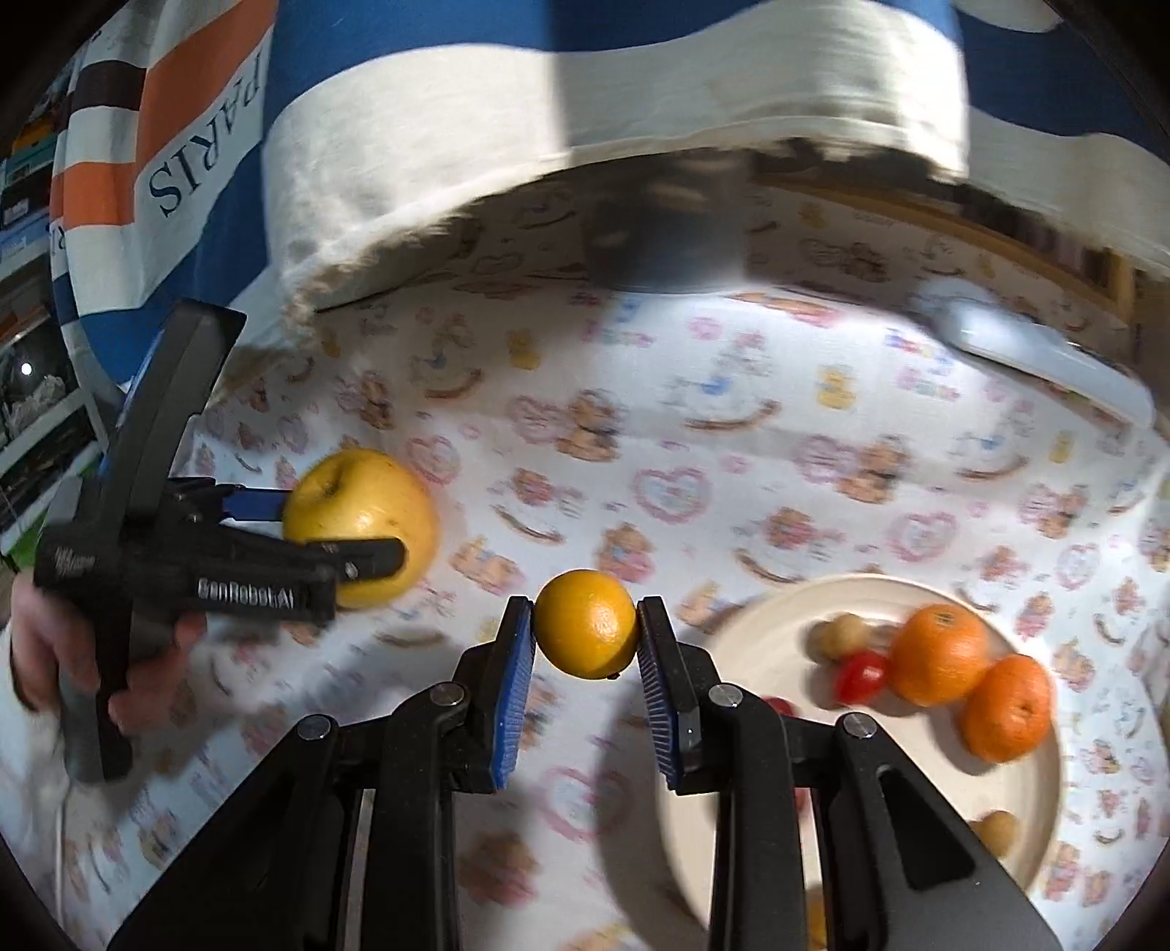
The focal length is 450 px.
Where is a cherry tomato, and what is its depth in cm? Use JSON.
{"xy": [862, 674], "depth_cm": 15.1}
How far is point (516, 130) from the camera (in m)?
0.09
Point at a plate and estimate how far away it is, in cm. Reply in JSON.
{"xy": [760, 643], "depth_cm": 18.2}
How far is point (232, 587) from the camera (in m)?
0.11
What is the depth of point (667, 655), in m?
0.09
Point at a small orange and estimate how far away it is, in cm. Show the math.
Location: (585, 624)
Edges: (586, 570), (586, 679)
Apparent span = 679 - 570 = 109 px
Physical span ≈ 2.8 cm
Distance from the camera = focal length × physical span / apparent span = 450 × 2.8 / 109 = 11.6 cm
